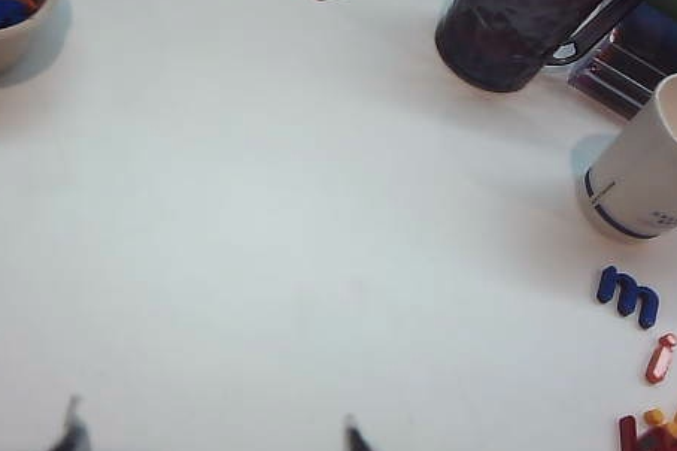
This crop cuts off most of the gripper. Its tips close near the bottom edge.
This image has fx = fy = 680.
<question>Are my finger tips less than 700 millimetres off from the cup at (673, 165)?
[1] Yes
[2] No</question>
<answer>1</answer>
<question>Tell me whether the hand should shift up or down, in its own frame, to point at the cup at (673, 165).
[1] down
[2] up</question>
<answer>1</answer>
